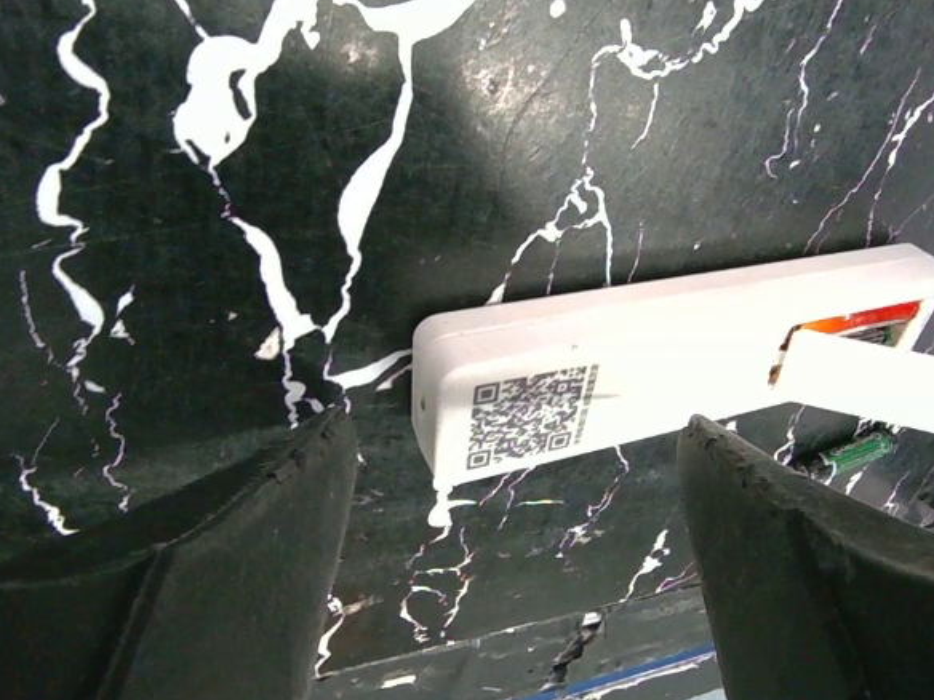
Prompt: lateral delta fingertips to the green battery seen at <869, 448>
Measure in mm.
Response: Right: 135 millimeters

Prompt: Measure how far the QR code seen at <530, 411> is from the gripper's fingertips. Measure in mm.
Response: About 5 millimeters

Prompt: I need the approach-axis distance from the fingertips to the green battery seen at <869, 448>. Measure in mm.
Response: About 55 millimeters

